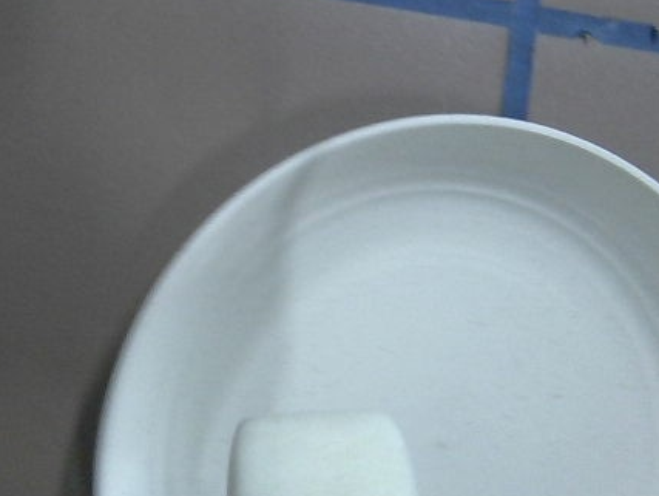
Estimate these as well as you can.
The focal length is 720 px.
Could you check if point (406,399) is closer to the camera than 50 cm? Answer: Yep.
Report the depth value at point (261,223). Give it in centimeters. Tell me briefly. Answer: Somewhere near 21.9 cm.
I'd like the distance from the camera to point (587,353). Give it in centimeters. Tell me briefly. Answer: Estimated at 24.3 cm.
